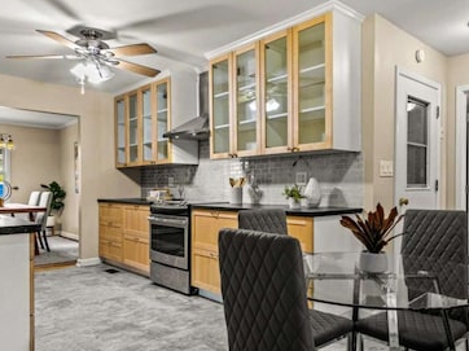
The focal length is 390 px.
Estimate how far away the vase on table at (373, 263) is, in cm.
176.6
